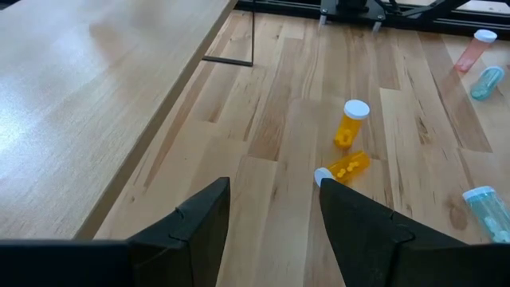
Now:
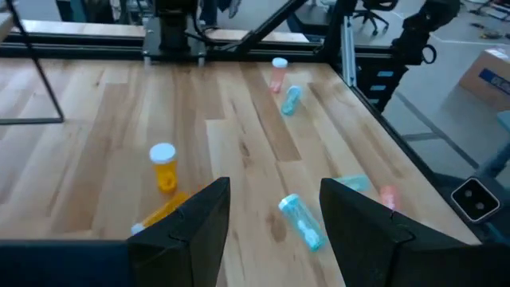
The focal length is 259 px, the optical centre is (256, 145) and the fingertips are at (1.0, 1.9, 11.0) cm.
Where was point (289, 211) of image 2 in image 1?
[478, 203]
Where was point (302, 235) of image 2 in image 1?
[489, 233]
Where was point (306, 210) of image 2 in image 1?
[503, 208]
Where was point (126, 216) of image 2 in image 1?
[305, 158]
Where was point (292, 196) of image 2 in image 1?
[486, 188]
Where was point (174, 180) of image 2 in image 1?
[350, 138]
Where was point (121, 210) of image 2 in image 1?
[301, 152]
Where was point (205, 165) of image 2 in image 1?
[379, 131]
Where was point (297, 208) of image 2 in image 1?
[491, 202]
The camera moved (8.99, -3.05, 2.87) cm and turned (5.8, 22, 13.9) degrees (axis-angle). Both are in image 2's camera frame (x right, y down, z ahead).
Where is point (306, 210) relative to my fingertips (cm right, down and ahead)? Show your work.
Match in image 1: (503, 208)
Lens distortion: small
With the camera's turn undone = (503, 208) rotated by (-5.8, -22, -13.9) degrees = (370, 180)
Shift in x = 370 - 306 = 64 px
Pixels from centre = 370 - 256 = 114 px
Depth = (focal length × move right - pixels from centre × move ahead) / shift = (259 × 8.99 - 114 × 2.87) / 64 = (2328.41 - 327.18) / 64 = 2001.23 / 64 = 31.3 cm
Right of the camera = (x - centre x) × depth / focal length = (306 - 256) × 31.3 / 259 = 6.0 cm
Down from the camera = (y - centre y) × depth / focal length = (210 - 145) × 31.3 / 259 = 7.9 cm
From the fingertips = (right, down, depth) - fingertips = (6.0, 7.9, 31.3) - (1.0, 1.9, 11.0) = (5.0, 6.0, 20.3) cm
Would the fingertips close on that exact spot? no
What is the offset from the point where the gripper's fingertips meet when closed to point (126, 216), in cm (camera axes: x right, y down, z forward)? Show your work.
Match in image 1: (305, 158)
Lens distortion: small
With the camera's turn undone = (305, 158) rotated by (-5.8, -22, -13.9) degrees = (210, 184)
Shift in x = 210 - 126 = 84 px
Pixels from centre = 210 - 256 = -46 px
Depth = (focal length × move right - pixels from centre × move ahead) / shift = (259 × 8.99 - (-46) × 2.87) / 84 = (2328.41 - (-132.02)) / 84 = 2460.43 / 84 = 29.3 cm
Right of the camera ≈ -14.9 cm
Down from the camera ≈ 8.1 cm
From the fingertips = (right, down, depth) - fingertips = (-14.9, 8.1, 29.3) - (1.0, 1.9, 11.0) = (-15.9, 6.2, 18.3) cm
Would the fingertips close on that exact spot? no
